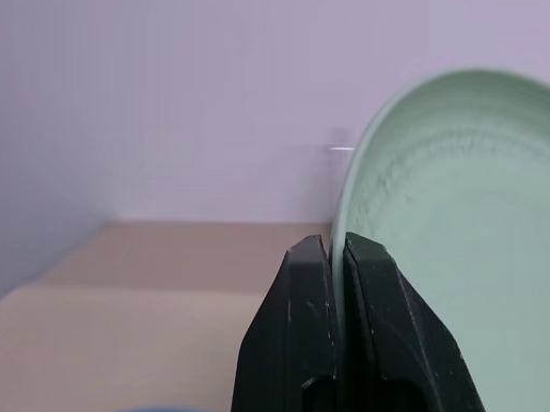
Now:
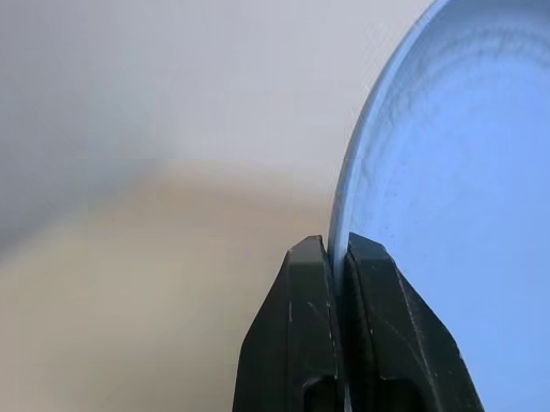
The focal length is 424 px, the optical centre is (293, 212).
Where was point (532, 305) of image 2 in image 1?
hidden
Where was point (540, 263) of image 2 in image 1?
hidden
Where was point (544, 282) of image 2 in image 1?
hidden
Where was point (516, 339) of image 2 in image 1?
hidden
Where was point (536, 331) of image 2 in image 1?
hidden
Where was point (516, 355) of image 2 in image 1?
hidden
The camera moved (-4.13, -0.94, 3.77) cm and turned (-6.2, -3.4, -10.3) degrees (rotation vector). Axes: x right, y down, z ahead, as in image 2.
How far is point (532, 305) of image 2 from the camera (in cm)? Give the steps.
Match in image 1: hidden, so can't triangulate
Depth ≈ 14.5 cm
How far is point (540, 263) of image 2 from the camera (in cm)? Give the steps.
Match in image 1: hidden, so can't triangulate
Depth ≈ 14.8 cm
